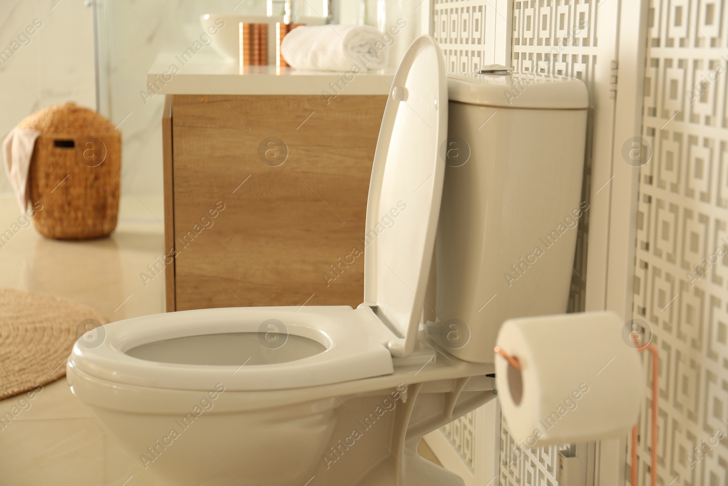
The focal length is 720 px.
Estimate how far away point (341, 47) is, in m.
1.691
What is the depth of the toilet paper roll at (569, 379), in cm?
60.5
